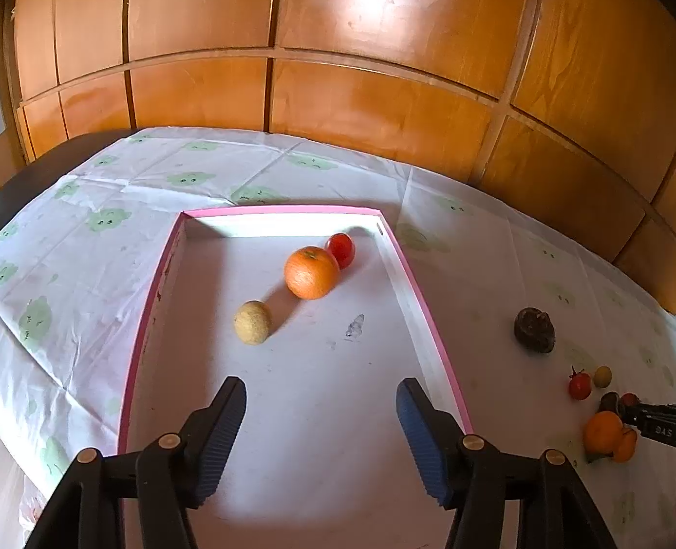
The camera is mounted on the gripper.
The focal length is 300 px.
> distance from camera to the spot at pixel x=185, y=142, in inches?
Its depth is about 16.9 inches.
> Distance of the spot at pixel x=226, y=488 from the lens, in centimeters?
I'd estimate 12.1 centimeters.
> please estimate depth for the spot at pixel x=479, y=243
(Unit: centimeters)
The camera is 33.4 centimeters from the spot at pixel x=479, y=243.
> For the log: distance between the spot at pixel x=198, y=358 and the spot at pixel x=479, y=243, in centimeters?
32.2 centimeters
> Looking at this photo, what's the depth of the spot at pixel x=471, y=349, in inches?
About 8.7 inches.
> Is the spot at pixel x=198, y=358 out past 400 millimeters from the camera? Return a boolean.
False
